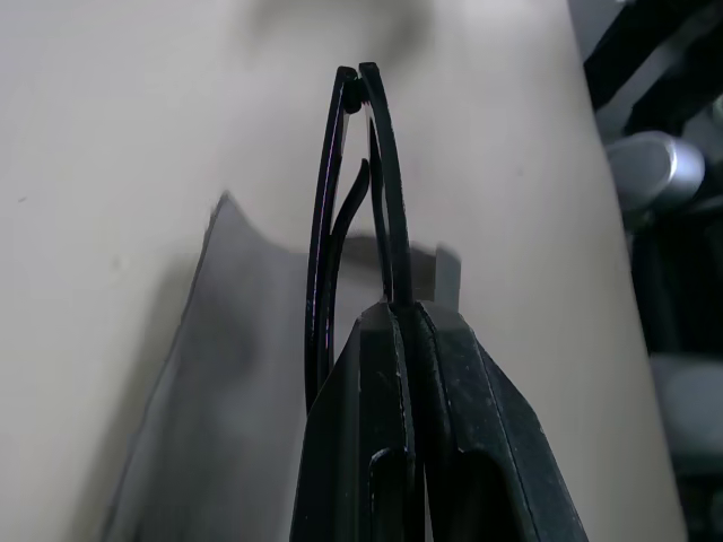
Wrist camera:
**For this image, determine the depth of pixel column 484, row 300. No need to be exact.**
0.20 m

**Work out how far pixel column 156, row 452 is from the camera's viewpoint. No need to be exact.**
0.15 m

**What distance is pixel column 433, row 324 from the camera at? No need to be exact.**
0.08 m

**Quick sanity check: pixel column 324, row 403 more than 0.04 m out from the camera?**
Yes

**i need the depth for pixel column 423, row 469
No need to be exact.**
0.06 m

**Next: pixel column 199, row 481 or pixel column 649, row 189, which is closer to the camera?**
Pixel column 199, row 481

